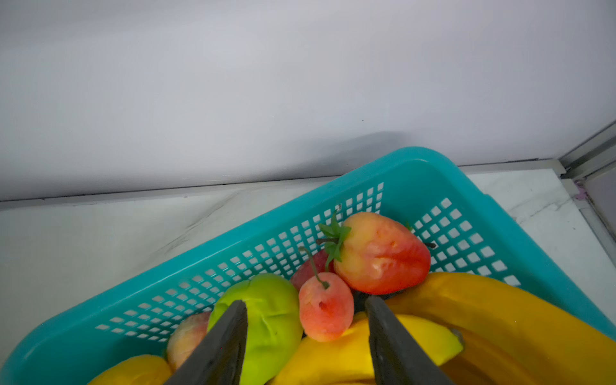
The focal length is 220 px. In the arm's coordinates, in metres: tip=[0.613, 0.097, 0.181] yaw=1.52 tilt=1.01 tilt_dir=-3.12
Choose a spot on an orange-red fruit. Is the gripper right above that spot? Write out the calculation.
Orange-red fruit: pixel (326, 306)
Going straight down, the gripper lands at: (313, 315)
Offset right in the picture ~ 0.009 m
Offset up in the picture ~ 0.004 m
Picture right, in the arm's axes = (cos(yaw), sin(yaw)) = (cos(1.52), sin(1.52)) = (0.051, 0.999)
Picture up, in the arm's axes = (-sin(yaw), cos(yaw)) = (-0.999, 0.051)
Move = offset right * picture right + offset up * picture up = 0.009 * (0.051, 0.999) + 0.004 * (-0.999, 0.051) = (-0.004, 0.009) m
New position = tip + move = (0.613, 0.097) + (-0.004, 0.009) = (0.609, 0.106) m
Distance to move = sqrt((-0.004)**2 + 0.009**2) = 0.010 m
Lined up (within 0.02 m)? 0.010 < 0.02, so yes
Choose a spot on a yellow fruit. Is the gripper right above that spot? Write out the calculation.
Yellow fruit: pixel (146, 369)
Going straight down, the gripper lands at: (313, 315)
Offset right in the picture ~ -0.122 m
Offset up in the picture ~ -0.030 m
Picture right, in the arm's axes = (cos(yaw), sin(yaw)) = (cos(1.52), sin(1.52)) = (0.051, 0.999)
Picture up, in the arm's axes = (-sin(yaw), cos(yaw)) = (-0.999, 0.051)
Move = offset right * picture right + offset up * picture up = -0.122 * (0.051, 0.999) + (-0.030) * (-0.999, 0.051) = (0.024, -0.123) m
New position = tip + move = (0.613, 0.097) + (0.024, -0.123) = (0.637, -0.026) m
Distance to move = sqrt(0.024**2 + (-0.123)**2) = 0.125 m
Lined up (within 0.02 m)? 0.125 >= 0.02, so no
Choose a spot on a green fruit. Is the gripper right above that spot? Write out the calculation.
Green fruit: pixel (268, 294)
Going straight down, the gripper lands at: (313, 315)
Offset right in the picture ~ -0.034 m
Offset up in the picture ~ 0.013 m
Picture right, in the arm's axes = (cos(yaw), sin(yaw)) = (cos(1.52), sin(1.52)) = (0.051, 0.999)
Picture up, in the arm's axes = (-sin(yaw), cos(yaw)) = (-0.999, 0.051)
Move = offset right * picture right + offset up * picture up = -0.034 * (0.051, 0.999) + 0.013 * (-0.999, 0.051) = (-0.015, -0.033) m
New position = tip + move = (0.613, 0.097) + (-0.015, -0.033) = (0.598, 0.064) m
Distance to move = sqrt((-0.015)**2 + (-0.033)**2) = 0.036 m
Lined up (within 0.02 m)? 0.036 >= 0.02, so no
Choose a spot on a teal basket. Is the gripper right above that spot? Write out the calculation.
Teal basket: pixel (411, 186)
Going straight down, the gripper lands at: (313, 315)
Offset right in the picture ~ 0.089 m
Offset up in the picture ~ 0.093 m
Picture right, in the arm's axes = (cos(yaw), sin(yaw)) = (cos(1.52), sin(1.52)) = (0.051, 0.999)
Picture up, in the arm's axes = (-sin(yaw), cos(yaw)) = (-0.999, 0.051)
Move = offset right * picture right + offset up * picture up = 0.089 * (0.051, 0.999) + 0.093 * (-0.999, 0.051) = (-0.088, 0.094) m
New position = tip + move = (0.613, 0.097) + (-0.088, 0.094) = (0.525, 0.191) m
Distance to move = sqrt((-0.088)**2 + 0.094**2) = 0.129 m
Lined up (within 0.02 m)? 0.129 >= 0.02, so no
